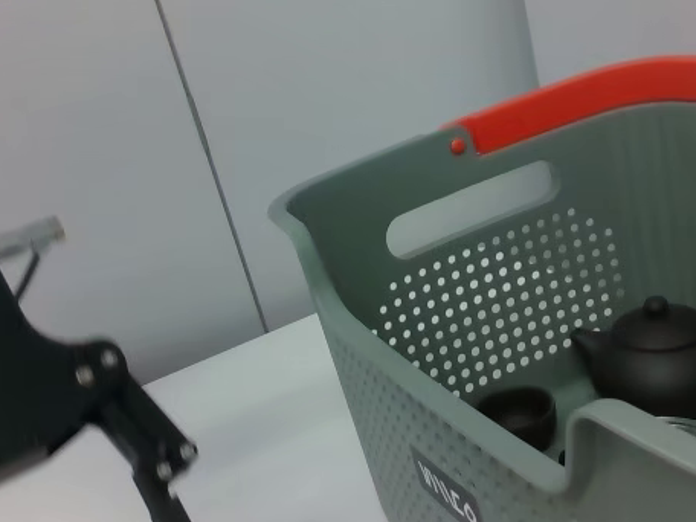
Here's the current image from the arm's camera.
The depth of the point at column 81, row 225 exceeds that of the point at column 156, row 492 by 36.6 cm.
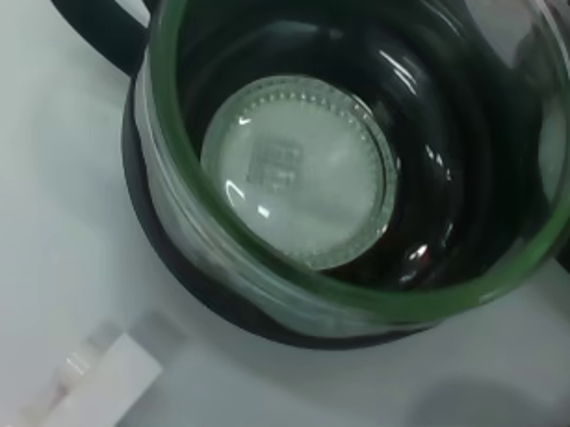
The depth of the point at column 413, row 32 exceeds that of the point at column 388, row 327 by 3.5 cm.
